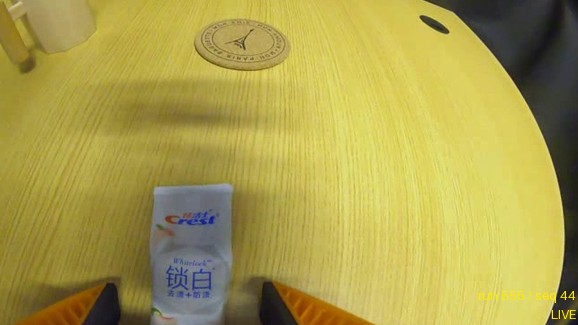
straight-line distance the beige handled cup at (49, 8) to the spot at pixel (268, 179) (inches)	11
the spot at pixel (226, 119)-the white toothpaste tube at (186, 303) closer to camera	white toothpaste tube at (186, 303)
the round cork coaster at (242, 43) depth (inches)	10
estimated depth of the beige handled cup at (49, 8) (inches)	7
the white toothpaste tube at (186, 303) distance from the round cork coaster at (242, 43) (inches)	10
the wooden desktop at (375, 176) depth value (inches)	8
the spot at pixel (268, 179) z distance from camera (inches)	8
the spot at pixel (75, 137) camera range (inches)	7
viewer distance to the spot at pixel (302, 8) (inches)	13
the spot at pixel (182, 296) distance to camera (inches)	5
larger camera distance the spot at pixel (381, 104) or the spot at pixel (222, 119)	spot at pixel (381, 104)
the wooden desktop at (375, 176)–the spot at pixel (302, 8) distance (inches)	11
